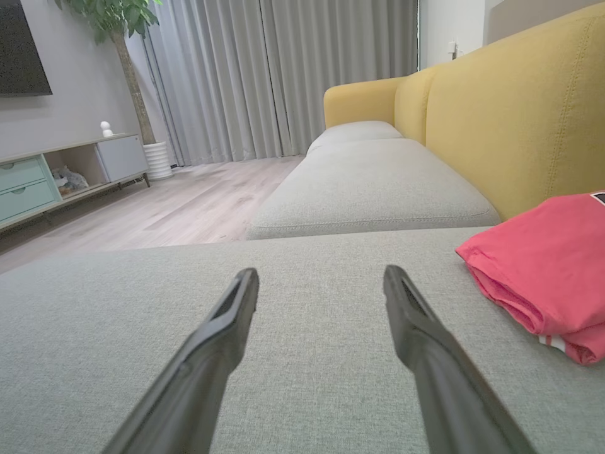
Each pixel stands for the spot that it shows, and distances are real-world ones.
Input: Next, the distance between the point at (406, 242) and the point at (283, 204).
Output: 14.7 inches
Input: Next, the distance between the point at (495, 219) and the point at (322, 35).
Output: 129.2 inches
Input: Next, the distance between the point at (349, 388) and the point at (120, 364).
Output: 7.7 inches
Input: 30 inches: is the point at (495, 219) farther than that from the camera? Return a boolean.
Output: False
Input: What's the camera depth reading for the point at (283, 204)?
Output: 28.6 inches
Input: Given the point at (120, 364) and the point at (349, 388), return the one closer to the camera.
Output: The point at (349, 388)
